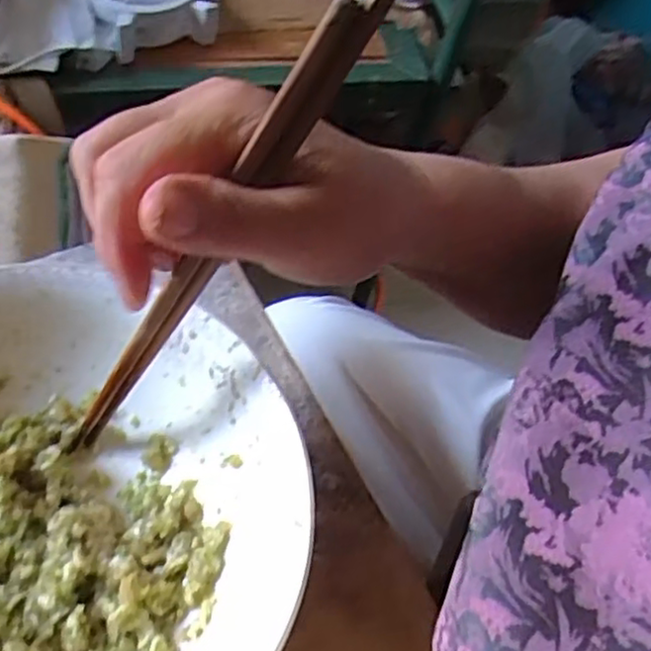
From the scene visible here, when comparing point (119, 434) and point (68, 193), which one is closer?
point (119, 434)

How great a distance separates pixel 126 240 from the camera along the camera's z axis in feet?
0.704

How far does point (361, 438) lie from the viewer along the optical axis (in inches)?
18.60

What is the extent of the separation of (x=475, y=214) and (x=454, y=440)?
0.754 feet

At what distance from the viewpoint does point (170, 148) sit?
0.690ft

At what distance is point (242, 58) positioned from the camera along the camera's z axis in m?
0.778

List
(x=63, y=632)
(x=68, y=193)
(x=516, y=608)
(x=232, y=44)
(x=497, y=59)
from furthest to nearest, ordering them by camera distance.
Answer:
1. (x=497, y=59)
2. (x=232, y=44)
3. (x=68, y=193)
4. (x=63, y=632)
5. (x=516, y=608)

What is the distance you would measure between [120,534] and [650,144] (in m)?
0.255

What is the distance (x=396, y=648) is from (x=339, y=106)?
631 millimetres

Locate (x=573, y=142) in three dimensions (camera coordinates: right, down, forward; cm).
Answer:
(44.0, -32.6, 139.9)

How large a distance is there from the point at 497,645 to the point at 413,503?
0.867 feet

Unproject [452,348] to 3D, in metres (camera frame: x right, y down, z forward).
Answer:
(0.089, 0.019, 0.528)

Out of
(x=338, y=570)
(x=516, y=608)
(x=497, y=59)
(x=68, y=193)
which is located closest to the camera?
(x=516, y=608)

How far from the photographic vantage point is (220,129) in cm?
21.7

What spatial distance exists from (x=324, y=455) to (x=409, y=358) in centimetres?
18.2

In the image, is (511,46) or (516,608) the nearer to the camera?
(516,608)

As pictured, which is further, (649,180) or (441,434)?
(441,434)

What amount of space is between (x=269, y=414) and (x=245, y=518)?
4.5cm

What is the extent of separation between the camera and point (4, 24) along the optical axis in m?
0.695

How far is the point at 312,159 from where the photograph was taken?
22.5 centimetres

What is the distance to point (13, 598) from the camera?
0.850ft

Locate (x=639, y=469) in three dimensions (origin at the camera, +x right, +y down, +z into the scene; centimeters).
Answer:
(9.5, 4.6, 22.9)

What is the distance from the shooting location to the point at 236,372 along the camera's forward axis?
11.43 inches
